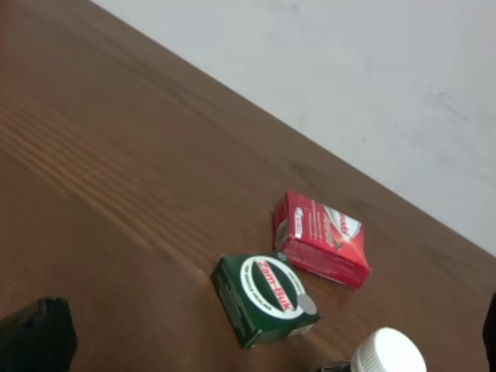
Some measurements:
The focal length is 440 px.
Operator: Against the red box at (x=317, y=234), is the white cap at (x=389, y=367) down or up in the picture?
Robot: down
Operator: If the red box at (x=317, y=234) marks the destination, how far should the green box at (x=270, y=308) travel left/right, up/down and forward/back as the camera sees it? (in m) Count right and up and forward as positive.
Robot: (0.041, 0.037, 0.083)
Operator: Locate the white cap at (x=389, y=367) first; is the green box at (x=270, y=308) on its left or right side in the image?
Robot: left
Operator: Would the green box at (x=270, y=308) be too wide to fit between fingers spread 0.03 m apart? (yes/no)
Robot: Yes.
Operator: Taking the white cap at (x=389, y=367) as the reference, is the red box at (x=317, y=234) closer or farther from the camera's point of view?
Robot: farther
